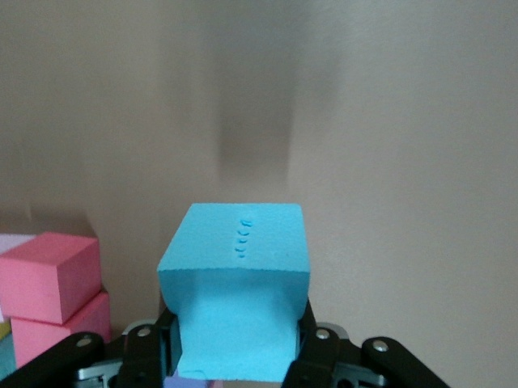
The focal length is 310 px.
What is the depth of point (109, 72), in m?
0.276
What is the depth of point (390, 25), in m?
0.241
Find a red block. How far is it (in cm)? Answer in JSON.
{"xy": [51, 272], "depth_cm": 26.8}
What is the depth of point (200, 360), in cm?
13.6
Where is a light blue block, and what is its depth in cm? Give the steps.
Pixel: (235, 264)
Edges: (163, 292), (307, 292)
Apparent size = 307 - 163 = 144 px
Real size ≈ 5.6 cm
Depth = focal length * real size / apparent size = 310 * 5.6 / 144 = 12.1 cm
